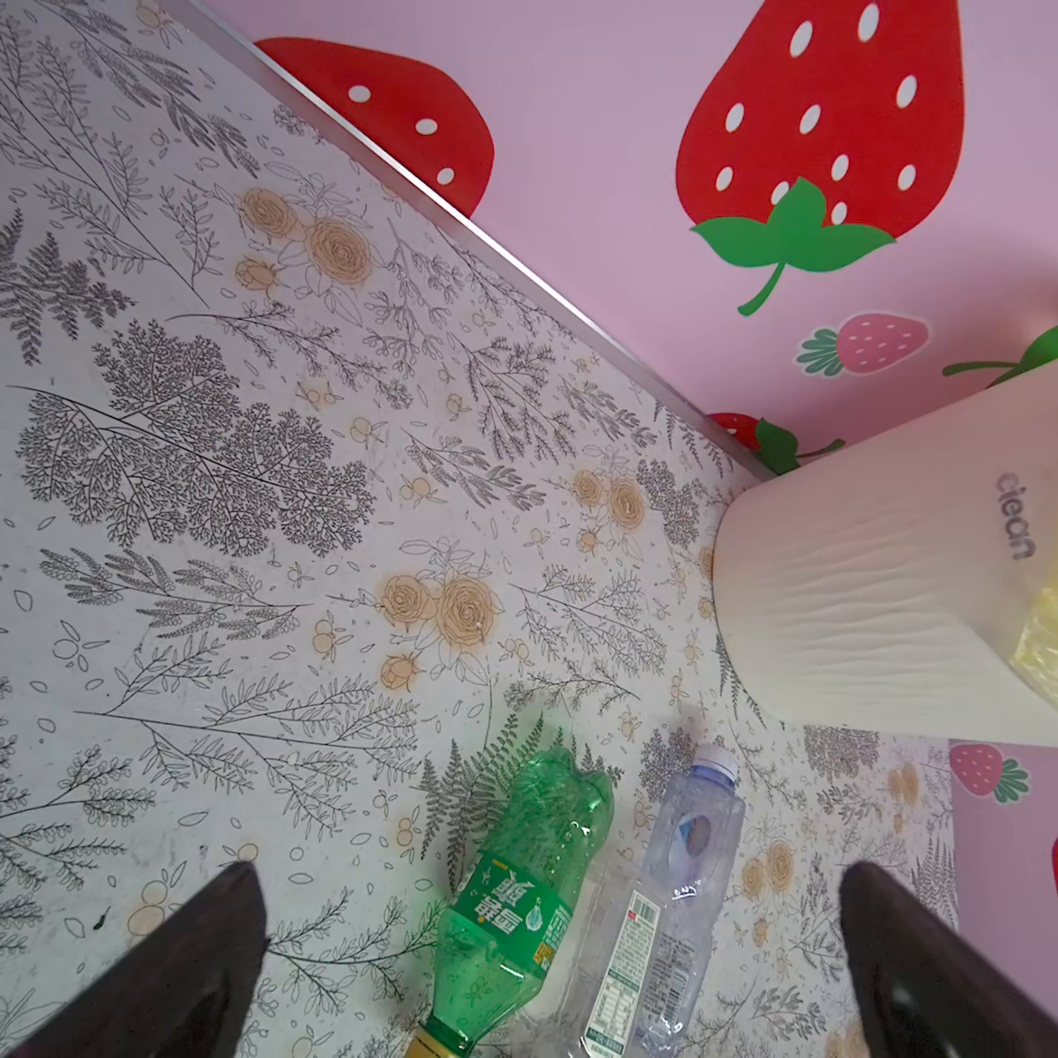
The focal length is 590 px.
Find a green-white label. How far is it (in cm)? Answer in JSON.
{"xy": [508, 901], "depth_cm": 29.9}
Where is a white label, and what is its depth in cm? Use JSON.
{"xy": [620, 989], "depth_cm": 32.4}
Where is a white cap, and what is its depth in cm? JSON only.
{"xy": [714, 758], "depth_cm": 43.8}
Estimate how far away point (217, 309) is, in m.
0.315
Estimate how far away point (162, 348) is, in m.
0.296
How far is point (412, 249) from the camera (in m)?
0.396
